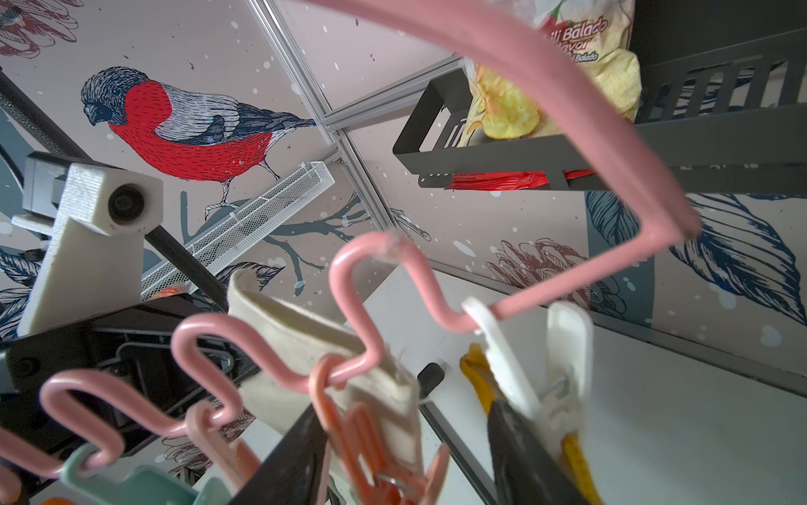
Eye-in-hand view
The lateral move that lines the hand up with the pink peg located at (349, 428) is 1.8 cm left.
